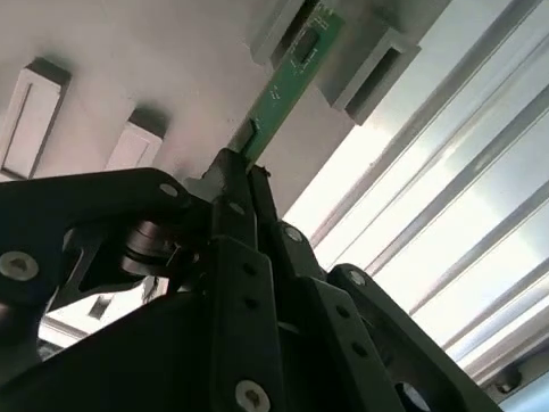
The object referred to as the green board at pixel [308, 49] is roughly 5.6 centimeters long.
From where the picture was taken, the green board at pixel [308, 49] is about 15.6 centimeters away.
